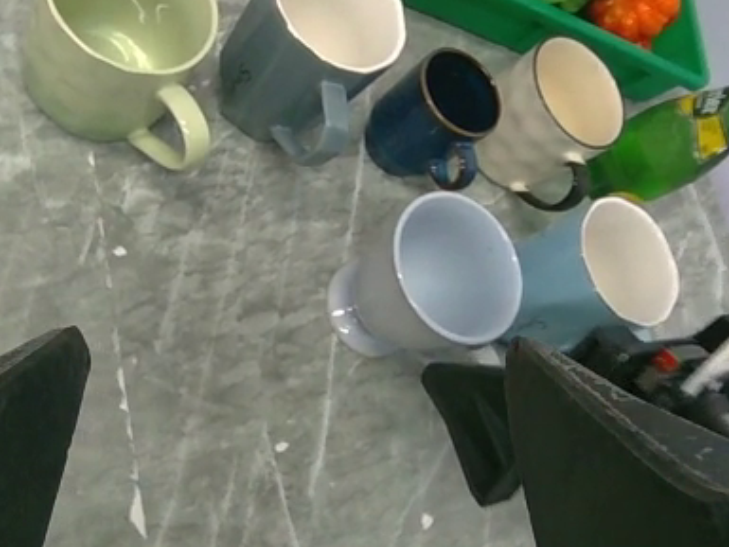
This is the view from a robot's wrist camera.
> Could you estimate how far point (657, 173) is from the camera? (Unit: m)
Roughly 0.581 m from the viewpoint.
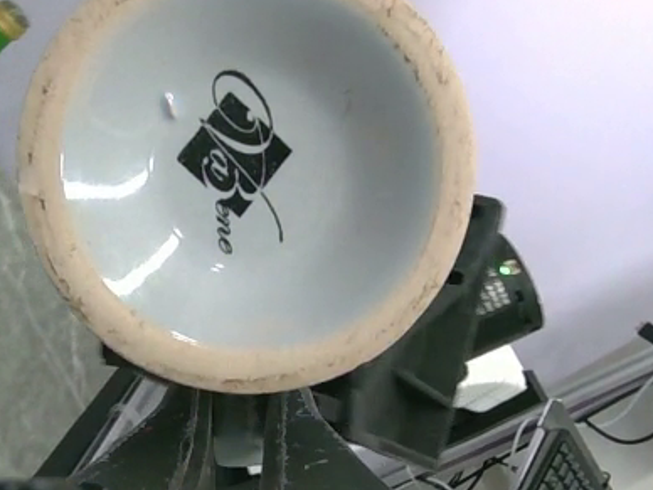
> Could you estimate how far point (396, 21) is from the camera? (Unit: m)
Roughly 0.095 m from the viewpoint.
